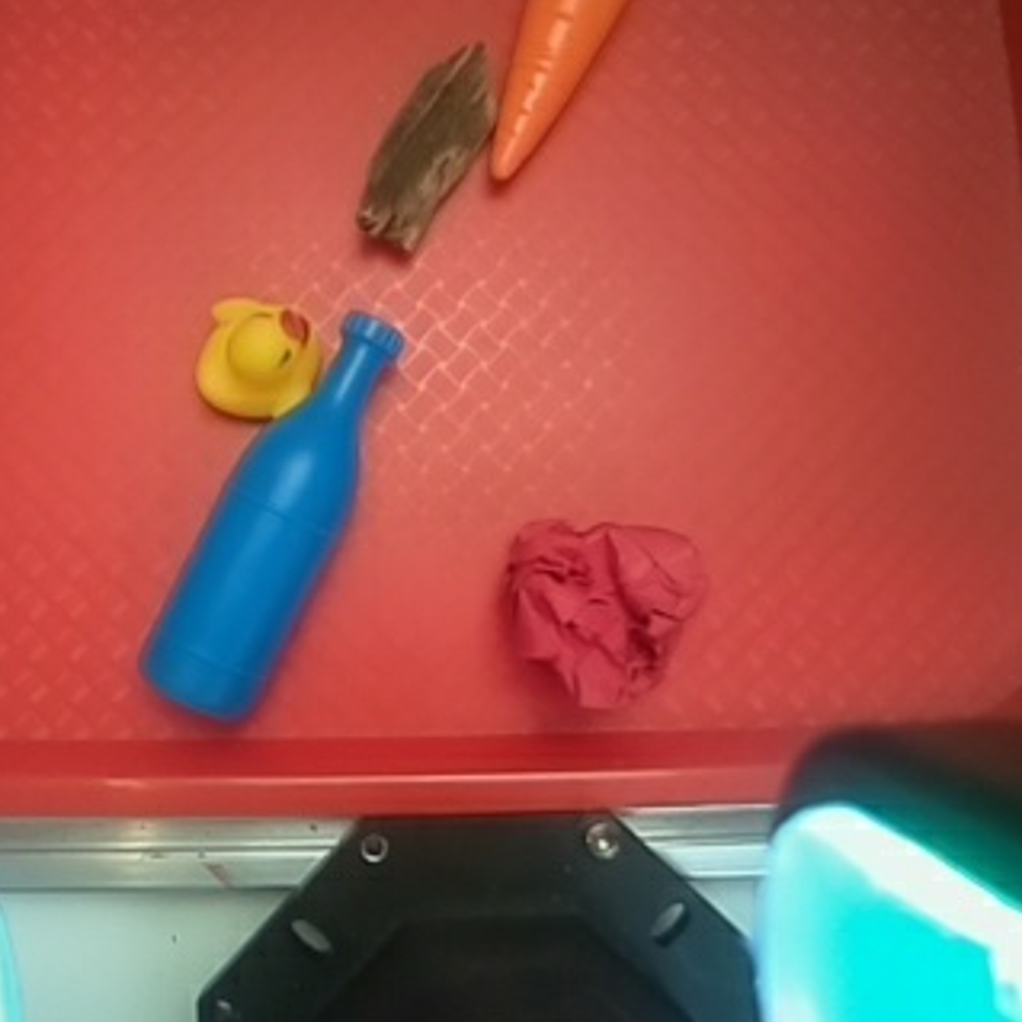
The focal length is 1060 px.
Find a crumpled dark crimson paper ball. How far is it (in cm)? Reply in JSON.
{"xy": [600, 607], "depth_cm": 25.3}
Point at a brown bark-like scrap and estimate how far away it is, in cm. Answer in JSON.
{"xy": [427, 145], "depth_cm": 28.9}
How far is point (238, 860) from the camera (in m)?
0.289
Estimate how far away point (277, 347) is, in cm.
27.2
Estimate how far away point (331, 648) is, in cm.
29.1
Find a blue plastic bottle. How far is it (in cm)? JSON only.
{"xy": [270, 530], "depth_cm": 26.6}
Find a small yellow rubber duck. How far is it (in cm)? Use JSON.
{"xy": [254, 357], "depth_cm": 27.3}
